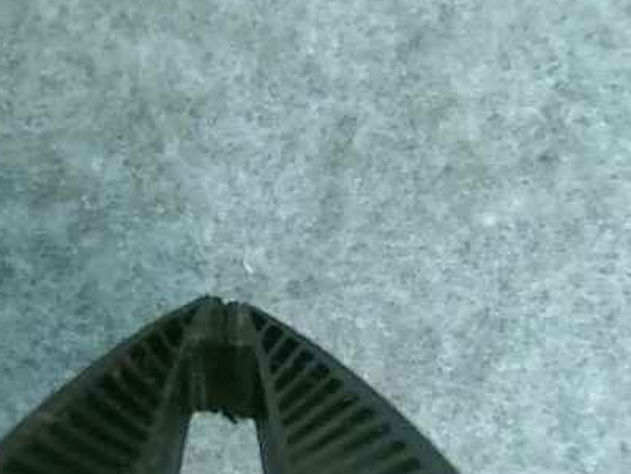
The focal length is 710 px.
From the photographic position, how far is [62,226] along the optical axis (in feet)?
0.430

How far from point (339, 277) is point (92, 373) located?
5.6 centimetres

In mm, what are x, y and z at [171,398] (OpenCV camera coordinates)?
(-20, 22, 100)

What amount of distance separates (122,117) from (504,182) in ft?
0.254

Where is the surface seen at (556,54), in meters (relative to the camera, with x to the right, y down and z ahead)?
(0.050, -0.038, 0.150)

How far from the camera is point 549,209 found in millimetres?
149

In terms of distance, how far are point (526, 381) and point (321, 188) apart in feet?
0.185

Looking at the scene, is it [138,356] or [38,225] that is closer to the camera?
[138,356]

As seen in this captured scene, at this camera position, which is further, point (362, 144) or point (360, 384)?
point (362, 144)

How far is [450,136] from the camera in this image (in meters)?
0.145

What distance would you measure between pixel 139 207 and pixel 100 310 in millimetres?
20

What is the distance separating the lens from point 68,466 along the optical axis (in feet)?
0.282

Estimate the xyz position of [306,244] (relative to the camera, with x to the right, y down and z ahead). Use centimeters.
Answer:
(-0.2, 0.1, 13.9)

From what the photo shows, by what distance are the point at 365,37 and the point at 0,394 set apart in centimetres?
9.7

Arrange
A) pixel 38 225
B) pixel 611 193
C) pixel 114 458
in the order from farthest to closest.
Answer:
pixel 611 193, pixel 38 225, pixel 114 458

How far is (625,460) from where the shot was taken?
15.1 centimetres

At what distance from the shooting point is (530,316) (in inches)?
5.82

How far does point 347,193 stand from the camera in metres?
0.141

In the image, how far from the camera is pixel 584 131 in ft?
0.494

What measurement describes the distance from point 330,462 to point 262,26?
0.085 meters

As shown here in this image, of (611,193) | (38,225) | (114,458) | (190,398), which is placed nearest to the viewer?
(114,458)

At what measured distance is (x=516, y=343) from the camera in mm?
147

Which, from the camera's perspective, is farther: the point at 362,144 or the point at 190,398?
the point at 362,144
